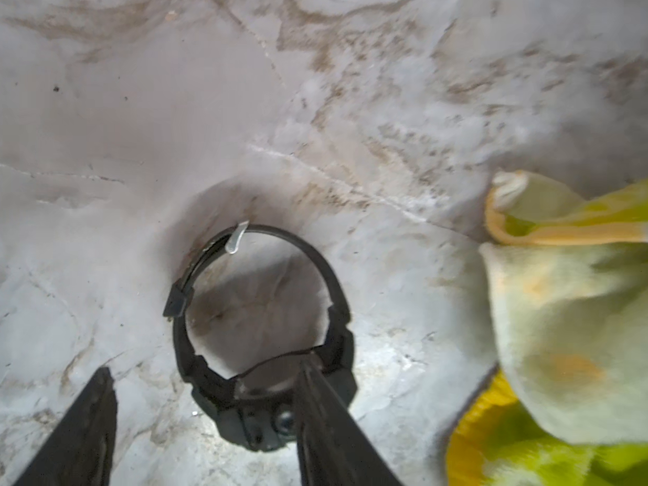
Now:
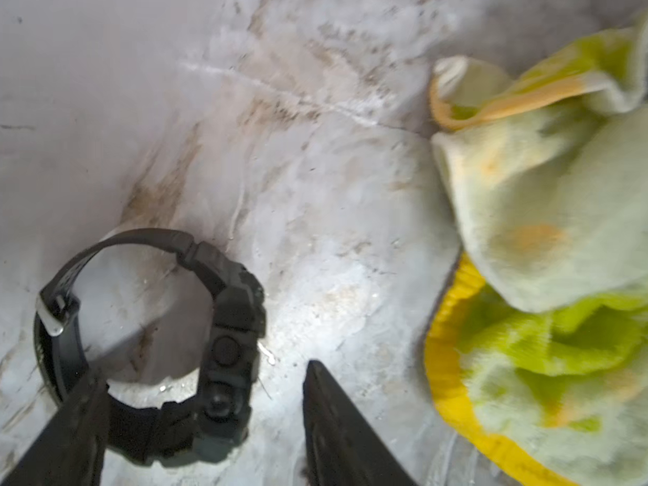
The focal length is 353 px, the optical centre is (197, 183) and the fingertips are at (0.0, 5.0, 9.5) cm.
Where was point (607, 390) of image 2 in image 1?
out of view
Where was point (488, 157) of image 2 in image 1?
[532, 280]
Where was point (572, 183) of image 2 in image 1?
[620, 326]
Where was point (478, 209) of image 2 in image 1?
[517, 326]
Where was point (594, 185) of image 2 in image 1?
[644, 335]
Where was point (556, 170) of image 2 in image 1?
[609, 306]
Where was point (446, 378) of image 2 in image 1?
[465, 479]
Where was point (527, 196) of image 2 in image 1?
[574, 323]
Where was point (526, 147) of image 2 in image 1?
[575, 278]
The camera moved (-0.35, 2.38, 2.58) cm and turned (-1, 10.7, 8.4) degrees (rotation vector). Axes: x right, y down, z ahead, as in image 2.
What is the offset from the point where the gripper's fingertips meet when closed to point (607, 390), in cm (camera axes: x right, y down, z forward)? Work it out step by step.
Match in image 1: out of view, so can't triangulate
Depth ≈ 14.7 cm
Right of the camera ≈ 17.1 cm
Down from the camera ≈ 8.0 cm
From the fingertips = (right, down, depth) - fingertips = (17.1, 8.0, 14.7) - (0.0, 5.0, 9.5) = (17.1, 3.0, 5.2) cm
Is that point where the fingertips would close? no
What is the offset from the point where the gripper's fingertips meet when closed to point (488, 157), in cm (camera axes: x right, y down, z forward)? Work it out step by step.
Match in image 1: (532, 280)
Lens distortion: small, but non-square pixels can throw off triangulation
Depth ≈ 13.0 cm
Right of the camera = (x - centre x) * depth / focal length = (488 - 197) * 13.0 / 353 = 10.7 cm
Down from the camera = (y - centre y) * depth / focal length = (157 - 183) * 13.0 / 353 = -1.0 cm
From the fingertips = (right, down, depth) - fingertips = (10.7, -1.0, 13.0) - (0.0, 5.0, 9.5) = (10.7, -6.0, 3.5) cm
Is that point where the fingertips would close? no
